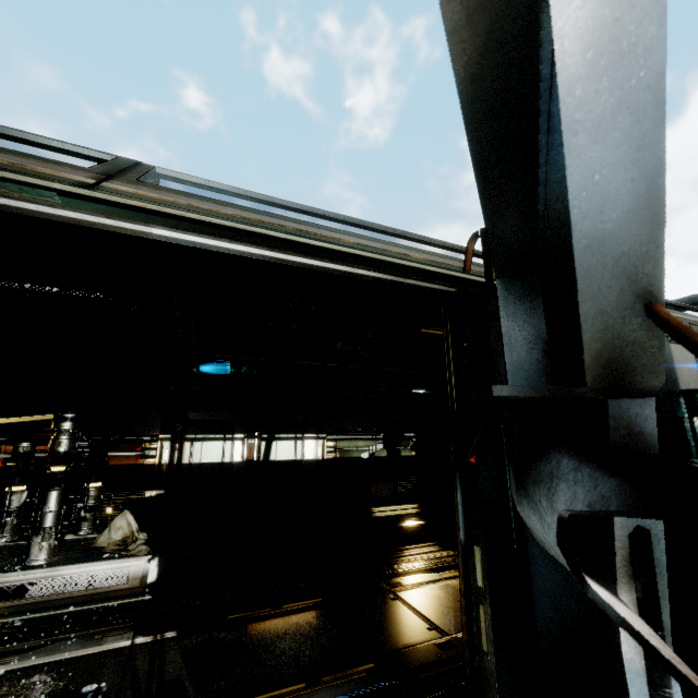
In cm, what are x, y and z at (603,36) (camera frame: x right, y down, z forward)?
(38, -47, 53)

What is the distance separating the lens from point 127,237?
414cm

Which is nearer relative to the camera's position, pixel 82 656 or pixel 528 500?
pixel 528 500

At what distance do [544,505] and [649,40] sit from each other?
2.93ft

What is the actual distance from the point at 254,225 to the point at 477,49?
3.63 ft

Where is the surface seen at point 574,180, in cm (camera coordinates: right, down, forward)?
(39, -29, 60)

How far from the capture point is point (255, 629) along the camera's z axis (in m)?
4.53

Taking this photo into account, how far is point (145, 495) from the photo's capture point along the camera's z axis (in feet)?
25.3

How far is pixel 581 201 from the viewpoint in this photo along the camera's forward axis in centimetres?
61

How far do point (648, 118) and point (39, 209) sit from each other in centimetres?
348

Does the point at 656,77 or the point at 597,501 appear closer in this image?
the point at 656,77

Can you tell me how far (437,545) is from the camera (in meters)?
7.84

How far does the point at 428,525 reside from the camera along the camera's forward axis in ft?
27.0

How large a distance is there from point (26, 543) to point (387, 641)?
23.6ft

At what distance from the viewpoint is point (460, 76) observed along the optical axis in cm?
72

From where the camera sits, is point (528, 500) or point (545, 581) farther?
point (545, 581)

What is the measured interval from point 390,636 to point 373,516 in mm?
4125

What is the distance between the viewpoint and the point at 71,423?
6.25 metres

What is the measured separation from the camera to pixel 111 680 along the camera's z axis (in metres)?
3.61

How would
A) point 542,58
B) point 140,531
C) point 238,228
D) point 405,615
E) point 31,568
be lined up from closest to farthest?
1. point 542,58
2. point 238,228
3. point 405,615
4. point 31,568
5. point 140,531

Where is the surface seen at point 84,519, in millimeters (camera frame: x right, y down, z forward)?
(-4517, 2915, 5961)

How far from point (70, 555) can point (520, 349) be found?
8054mm

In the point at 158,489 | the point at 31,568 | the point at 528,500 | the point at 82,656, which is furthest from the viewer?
the point at 158,489
